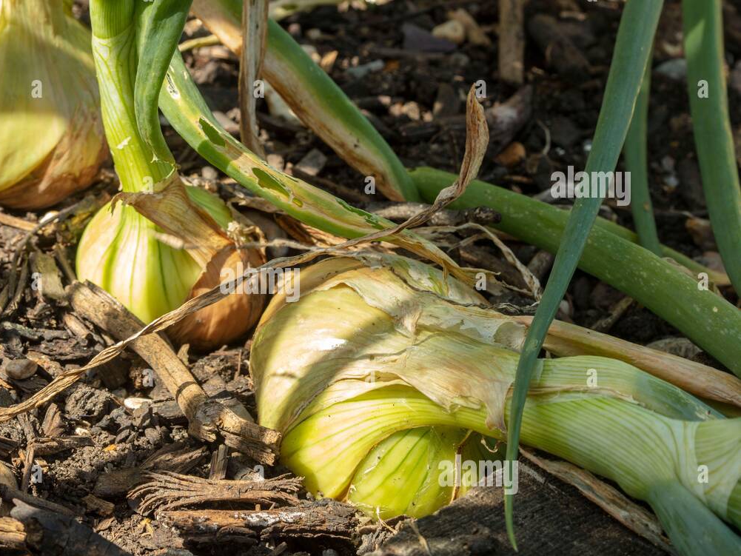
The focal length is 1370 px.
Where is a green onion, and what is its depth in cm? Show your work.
Pixel: (269, 177)
Opposite edges: (160, 99), (465, 275)
Span in pixels = sqrt((465 - 160)^2 + (275 - 99)^2) = 352 px
Real span: about 14.7 cm
Distance from the camera = focal length * real span / span in pixels = 1370 * 14.7 / 352 = 57.2 cm
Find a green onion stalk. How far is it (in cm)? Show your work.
Pixel: (641, 169)
Opposite edges: (645, 247), (648, 55)
Span in pixels = sqrt((648 - 645)^2 + (247 - 55)^2) = 192 px
Real span: about 8.8 cm
Distance from the camera = focal length * real span / span in pixels = 1370 * 8.8 / 192 = 62.8 cm
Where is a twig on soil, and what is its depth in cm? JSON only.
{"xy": [189, 306], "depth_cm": 54.3}
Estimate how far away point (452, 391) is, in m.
0.511
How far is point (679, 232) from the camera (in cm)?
71.2
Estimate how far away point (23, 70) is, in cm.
62.9
